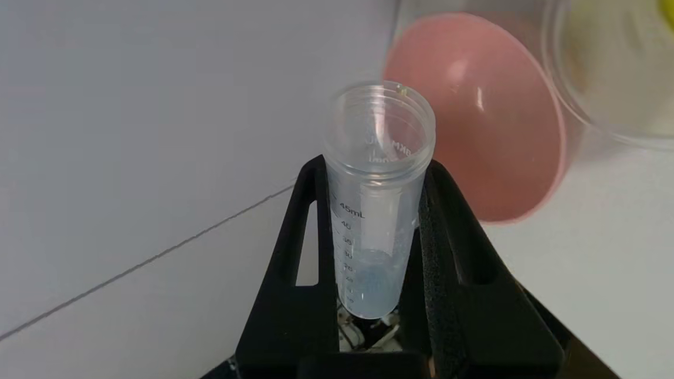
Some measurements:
Query: Quick one: depth of the point at 384,197 (cm)?
Result: 10.9 cm.
Query: What's the camera depth reading for the point at 189,307 (cm)?
Result: 47.5 cm.
Query: I want to know how far the point at 433,40 is from the camera. Report lengths in cm.
Result: 26.8 cm.
Query: Is it the point at 463,226 or the point at 569,248 that's closer to the camera?
Result: The point at 463,226.
Query: Estimate the real-world distance between the point at 433,40 and the point at 569,248. Report lengths in cm.
Result: 21.1 cm.
Query: How far off is the point at 344,183 from the point at 463,226 (cm)?
Result: 3.5 cm.
